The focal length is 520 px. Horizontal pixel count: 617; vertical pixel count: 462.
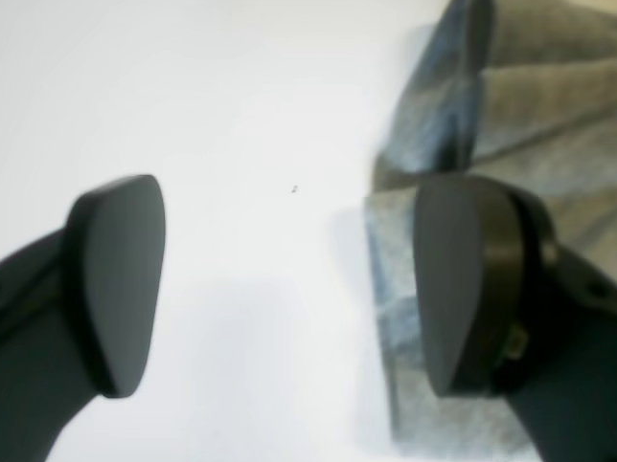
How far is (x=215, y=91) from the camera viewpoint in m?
0.216

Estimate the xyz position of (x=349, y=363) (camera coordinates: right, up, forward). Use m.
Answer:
(0.015, -0.048, 0.187)

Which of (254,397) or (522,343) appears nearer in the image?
(522,343)

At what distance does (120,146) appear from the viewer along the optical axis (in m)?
0.231

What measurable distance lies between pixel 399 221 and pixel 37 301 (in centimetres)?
12.2

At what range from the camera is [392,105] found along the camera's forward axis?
0.625 ft

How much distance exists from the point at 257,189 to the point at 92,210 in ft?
0.420

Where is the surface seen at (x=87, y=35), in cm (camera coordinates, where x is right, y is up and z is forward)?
(-10.3, 9.1, 24.3)

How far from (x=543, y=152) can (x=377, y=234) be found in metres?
0.058

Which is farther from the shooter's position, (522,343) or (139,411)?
(139,411)

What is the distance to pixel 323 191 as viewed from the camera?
19.7 cm

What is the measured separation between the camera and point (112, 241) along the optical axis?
0.277ft

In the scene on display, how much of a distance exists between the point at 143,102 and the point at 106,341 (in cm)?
16.9

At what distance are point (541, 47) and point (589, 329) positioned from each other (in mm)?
114

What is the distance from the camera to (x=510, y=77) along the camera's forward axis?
154 mm

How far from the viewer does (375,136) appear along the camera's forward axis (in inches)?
7.56

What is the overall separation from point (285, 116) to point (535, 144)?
0.092 meters

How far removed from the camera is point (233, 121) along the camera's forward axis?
21.2 centimetres

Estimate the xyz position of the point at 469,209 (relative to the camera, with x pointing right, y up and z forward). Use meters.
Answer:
(0.025, 0.003, 0.082)

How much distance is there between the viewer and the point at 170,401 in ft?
0.692

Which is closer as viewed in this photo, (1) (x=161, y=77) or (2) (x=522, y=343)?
(2) (x=522, y=343)
